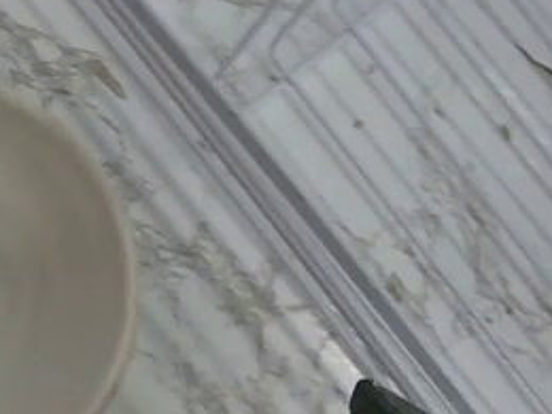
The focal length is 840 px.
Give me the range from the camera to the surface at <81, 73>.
Approximately 31.5 cm.
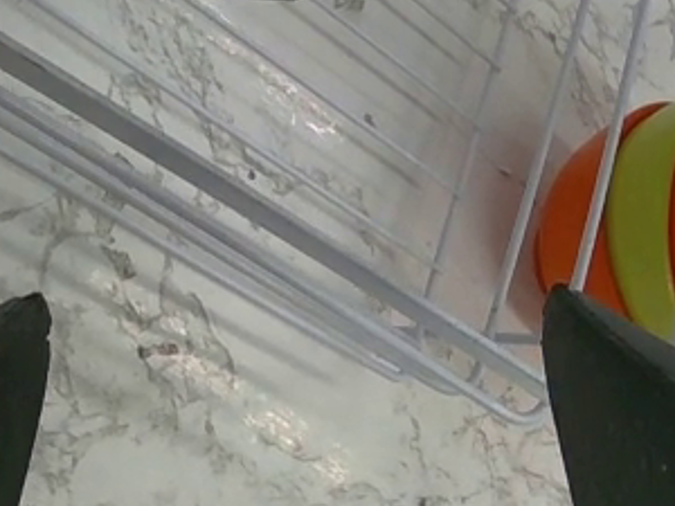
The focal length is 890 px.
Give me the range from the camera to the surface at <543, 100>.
Approximately 38.8 cm.
